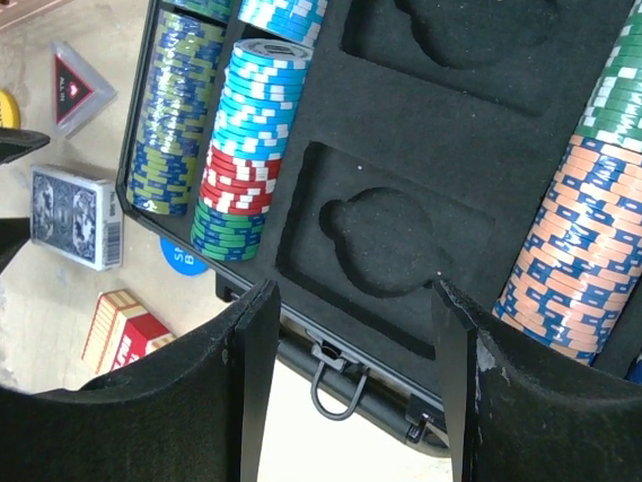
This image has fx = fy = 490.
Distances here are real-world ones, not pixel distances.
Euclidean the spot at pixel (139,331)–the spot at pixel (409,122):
10.1 inches
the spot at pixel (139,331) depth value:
14.1 inches
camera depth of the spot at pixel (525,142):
6.8 inches
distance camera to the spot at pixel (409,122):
7.7 inches
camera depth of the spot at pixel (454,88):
7.6 inches
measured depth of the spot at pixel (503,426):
3.0 inches
